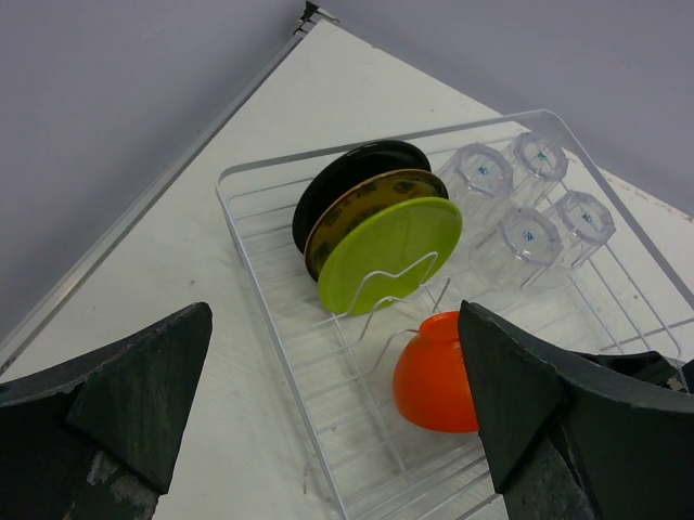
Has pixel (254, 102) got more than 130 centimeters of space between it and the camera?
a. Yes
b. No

b.

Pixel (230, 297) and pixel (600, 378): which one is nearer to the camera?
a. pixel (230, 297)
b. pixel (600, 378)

b.

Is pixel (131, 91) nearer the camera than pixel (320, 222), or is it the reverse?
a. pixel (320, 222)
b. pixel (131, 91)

a.

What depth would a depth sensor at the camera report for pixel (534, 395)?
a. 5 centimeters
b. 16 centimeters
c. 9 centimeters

c.

